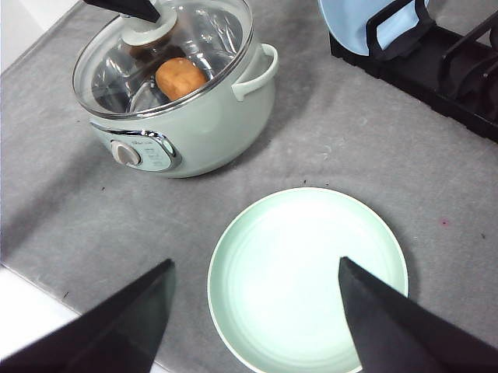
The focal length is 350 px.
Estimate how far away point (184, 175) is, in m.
0.459
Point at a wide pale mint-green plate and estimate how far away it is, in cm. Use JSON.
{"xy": [275, 303], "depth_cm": 36.6}
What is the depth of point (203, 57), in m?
0.524
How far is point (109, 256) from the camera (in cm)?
45.7
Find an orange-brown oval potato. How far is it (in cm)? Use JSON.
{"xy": [179, 78], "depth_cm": 46.3}
